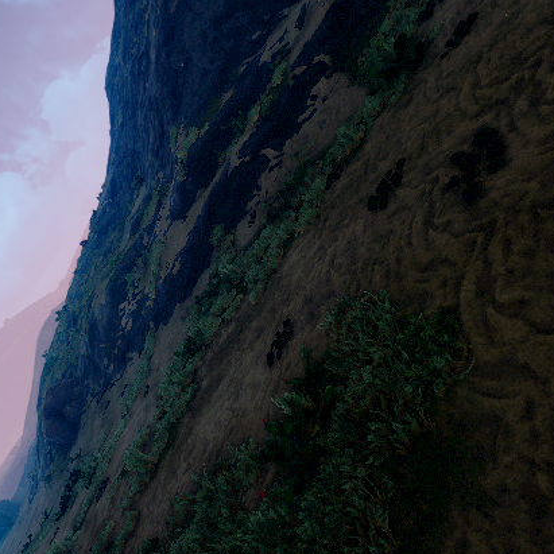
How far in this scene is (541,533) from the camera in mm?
2003

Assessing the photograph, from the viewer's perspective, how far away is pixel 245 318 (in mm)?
8580

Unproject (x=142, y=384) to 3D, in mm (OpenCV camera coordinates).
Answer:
(-5024, 3968, 16304)

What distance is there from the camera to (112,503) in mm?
10479

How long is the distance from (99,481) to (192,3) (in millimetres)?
19140

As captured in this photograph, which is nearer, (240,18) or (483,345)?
(483,345)

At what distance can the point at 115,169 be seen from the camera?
1413 inches

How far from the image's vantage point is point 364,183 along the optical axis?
6.62m

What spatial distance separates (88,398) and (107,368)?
10.3 ft

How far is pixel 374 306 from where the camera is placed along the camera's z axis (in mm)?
4424

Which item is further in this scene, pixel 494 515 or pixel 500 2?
pixel 500 2

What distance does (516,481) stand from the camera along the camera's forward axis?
2.20 m

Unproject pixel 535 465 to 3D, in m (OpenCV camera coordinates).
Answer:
(1.28, 0.93, 2.17)

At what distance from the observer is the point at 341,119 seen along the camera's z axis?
10.0 metres

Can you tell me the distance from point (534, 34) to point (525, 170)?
2076 millimetres

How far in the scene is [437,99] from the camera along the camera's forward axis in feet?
19.2

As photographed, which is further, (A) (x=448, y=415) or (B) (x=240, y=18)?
(B) (x=240, y=18)

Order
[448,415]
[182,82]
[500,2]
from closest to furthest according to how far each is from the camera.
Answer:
[448,415] < [500,2] < [182,82]

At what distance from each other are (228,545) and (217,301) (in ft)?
25.1

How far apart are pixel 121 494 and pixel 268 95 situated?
37.8 feet

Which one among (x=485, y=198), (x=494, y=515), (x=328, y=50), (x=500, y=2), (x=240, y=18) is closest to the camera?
(x=494, y=515)

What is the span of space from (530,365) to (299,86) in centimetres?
1139

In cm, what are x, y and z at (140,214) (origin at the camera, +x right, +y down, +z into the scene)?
(-767, -353, 2418)
